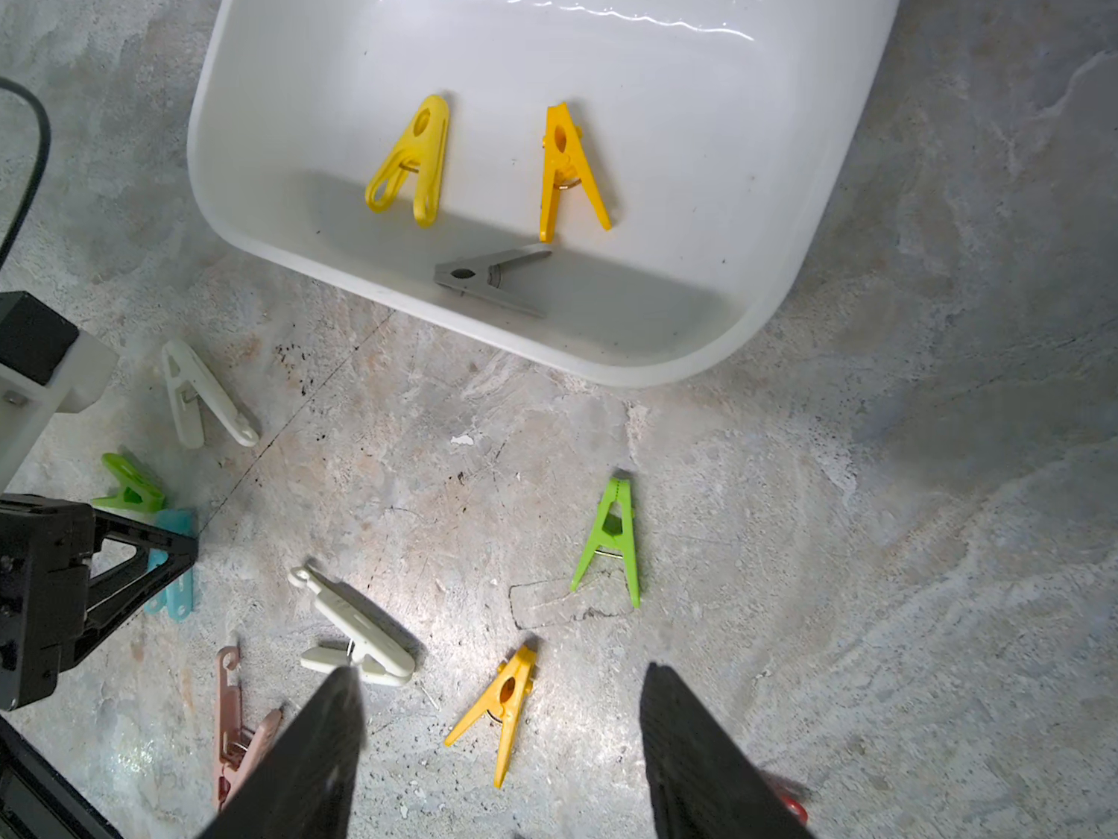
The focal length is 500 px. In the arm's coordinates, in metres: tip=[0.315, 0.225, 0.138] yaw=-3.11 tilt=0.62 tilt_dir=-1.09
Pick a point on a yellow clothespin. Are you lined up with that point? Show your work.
Yellow clothespin: at (415, 156)
Going straight down, the gripper lands at: (578, 565)
Error right in the image ~ -0.077 m
Error up in the image ~ 0.178 m
Image right, in the arm's axes = (cos(yaw), sin(yaw)) = (cos(-3.11), sin(-3.11)) = (-1.000, -0.032)
Image up, in the arm's axes = (-sin(yaw), cos(yaw)) = (0.032, -1.000)
Move = error right * image right + error up * image up = -0.077 * (-1.000, -0.032) + 0.178 * (0.032, -1.000) = (0.083, -0.176) m
New position = tip + move = (0.315, 0.225) + (0.083, -0.176) = (0.398, 0.049) m
Distance to move = sqrt(0.083**2 + (-0.176)**2) = 0.195 m
Lined up (within 0.02 m)? 0.195 >= 0.02, so no
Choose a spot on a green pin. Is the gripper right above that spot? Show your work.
Green pin: at (609, 541)
Going straight down, the gripper lands at: (578, 565)
Error right in the image ~ 0.012 m
Error up in the image ~ 0.010 m
Image right, in the arm's axes = (cos(yaw), sin(yaw)) = (cos(-3.11), sin(-3.11)) = (-1.000, -0.032)
Image up, in the arm's axes = (-sin(yaw), cos(yaw)) = (0.032, -1.000)
Move = error right * image right + error up * image up = 0.012 * (-1.000, -0.032) + 0.010 * (0.032, -1.000) = (-0.012, -0.010) m
New position = tip + move = (0.315, 0.225) + (-0.012, -0.010) = (0.303, 0.215) m
Distance to move = sqrt((-0.012)**2 + (-0.010)**2) = 0.016 m
Lined up (within 0.02 m)? 0.016 < 0.02, so yes
